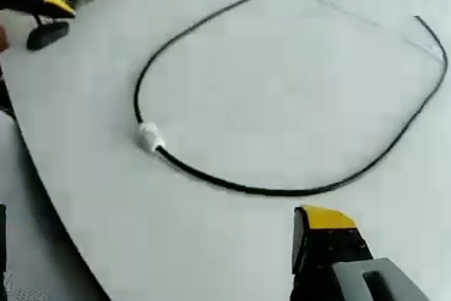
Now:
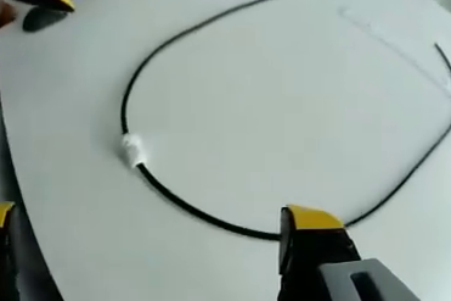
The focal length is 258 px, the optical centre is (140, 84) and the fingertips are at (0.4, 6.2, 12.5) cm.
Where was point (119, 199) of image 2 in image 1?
[143, 180]
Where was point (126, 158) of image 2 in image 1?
[145, 143]
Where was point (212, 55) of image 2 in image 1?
[209, 48]
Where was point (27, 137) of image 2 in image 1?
[46, 139]
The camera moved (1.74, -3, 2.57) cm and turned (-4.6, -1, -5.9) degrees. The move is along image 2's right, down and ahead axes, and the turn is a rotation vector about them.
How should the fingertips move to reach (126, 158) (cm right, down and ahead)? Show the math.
In image 1: (145, 143)
Lens distortion: small
With the camera's turn undone = (145, 143) rotated by (4.6, 1, 5.9) degrees = (144, 122)
Parallax in y = 122 - 158 = -36 px
Pixels from centre = 122 - 84 = 38 px
Depth = (focal length * move down - pixels from centre * move ahead) / parallax = (258 * (-3) - 38 * 2.57) / (-36) = (-774 - 97.66) / (-36) = -871.66 / (-36) = 24.2 cm
Right of the camera: about -1.4 cm
Down from the camera: about 7.1 cm
Offset = (right, down, depth) - fingertips = (-1.4, 7.1, 24.2) - (0.4, 6.2, 12.5) = (-1.8, 0.9, 11.7) cm
Is that point where the fingertips would close? no
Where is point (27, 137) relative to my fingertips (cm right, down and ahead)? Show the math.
In image 1: (46, 139)
Lens distortion: significant, but it mostly cancels in the depth
With the camera's turn undone = (46, 139) rotated by (4.6, 1, 5.9) degrees = (48, 108)
Parallax in y = 108 - 137 = -29 px
Pixels from centre = 108 - 84 = 24 px
Depth = (focal length * move down - pixels from centre * move ahead) / parallax = (258 * (-3) - 24 * 2.57) / (-29) = (-774 - 61.68) / (-29) = -835.68 / (-29) = 28.8 cm
Right of the camera: about -13.8 cm
Down from the camera: about 6.3 cm
Offset = (right, down, depth) - fingertips = (-13.8, 6.3, 28.8) - (0.4, 6.2, 12.5) = (-14.2, 0.1, 16.3) cm
Is that point where the fingertips would close? no
